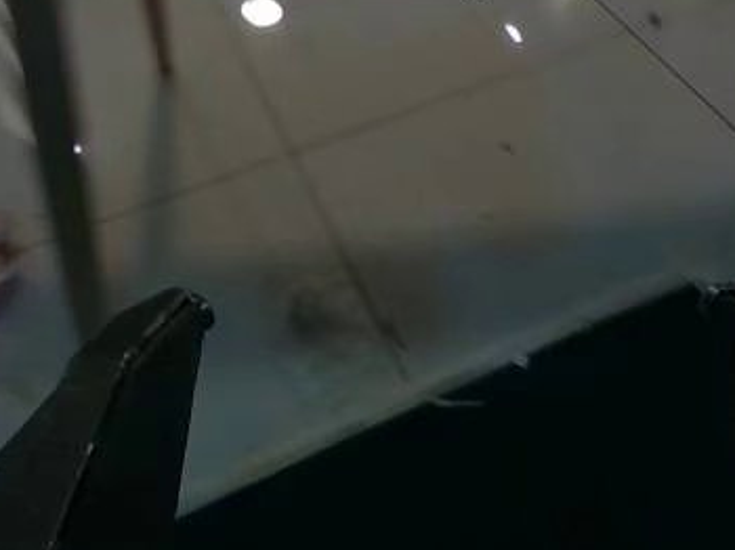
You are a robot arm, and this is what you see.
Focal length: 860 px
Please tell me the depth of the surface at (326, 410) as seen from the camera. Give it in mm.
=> 1009 mm.
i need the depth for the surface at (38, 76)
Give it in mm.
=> 662 mm.
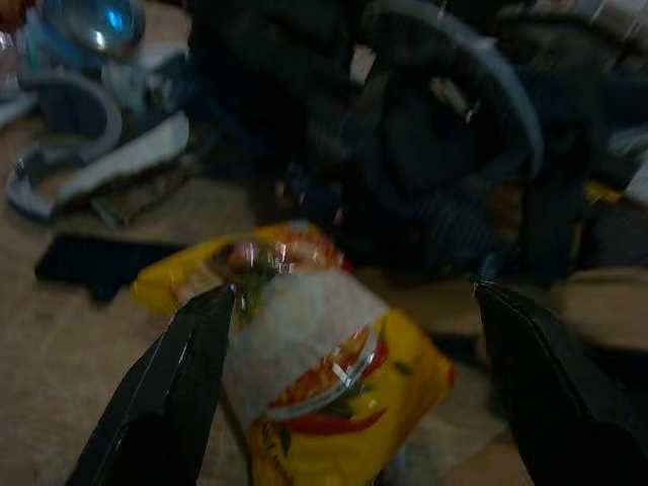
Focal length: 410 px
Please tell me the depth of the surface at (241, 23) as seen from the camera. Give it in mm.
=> 189 mm.
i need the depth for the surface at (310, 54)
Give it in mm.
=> 187 mm.
